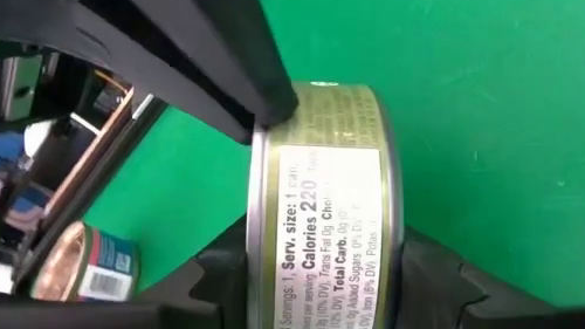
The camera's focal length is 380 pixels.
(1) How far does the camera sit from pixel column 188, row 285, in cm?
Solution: It's roughly 6.2 cm from the lens.
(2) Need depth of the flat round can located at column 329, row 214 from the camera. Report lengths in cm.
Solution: I'd estimate 8.1 cm.
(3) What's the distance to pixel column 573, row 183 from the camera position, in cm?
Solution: Its depth is about 11.0 cm.
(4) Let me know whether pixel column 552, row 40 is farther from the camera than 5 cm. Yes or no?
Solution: Yes.
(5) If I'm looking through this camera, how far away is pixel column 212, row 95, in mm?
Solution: 87 mm or so.
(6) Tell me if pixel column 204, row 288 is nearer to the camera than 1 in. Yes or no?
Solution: No.
